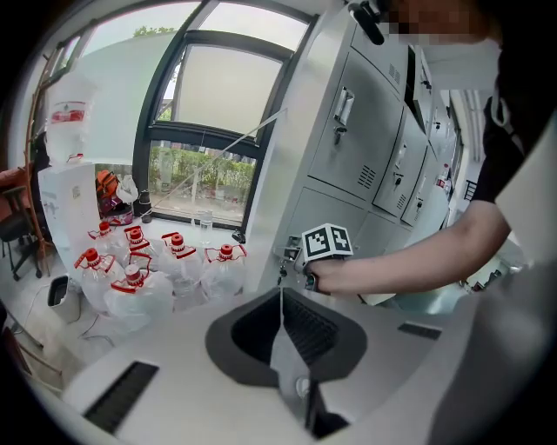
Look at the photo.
Question: Would you say the spot at x=173, y=239 is behind the spot at x=298, y=112, depth-wise, from the camera's view? Format: JSON
Answer: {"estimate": true}

Question: Give me the depth of the spot at x=249, y=207. Use meters. A rough figure will do. Format: JSON
Answer: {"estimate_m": 1.02}

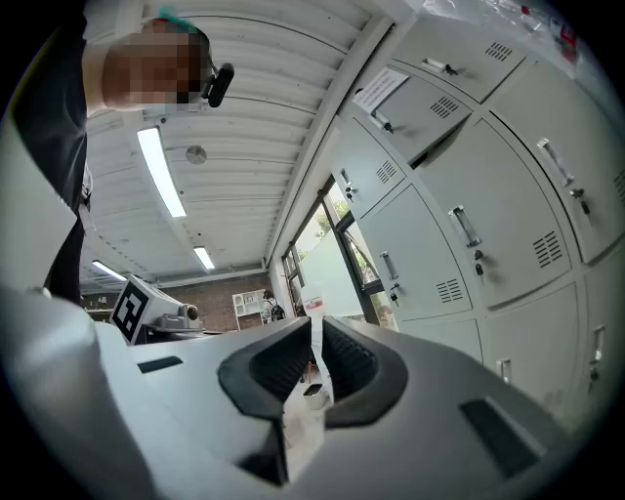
Question: Would you say the spot at x=337, y=210 is behind the spot at x=266, y=201, depth-wise, from the camera's view? Format: JSON
Answer: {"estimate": false}

Question: Give me the depth of the spot at x=243, y=203. Use meters. A rough figure will do. Format: JSON
Answer: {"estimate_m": 2.25}

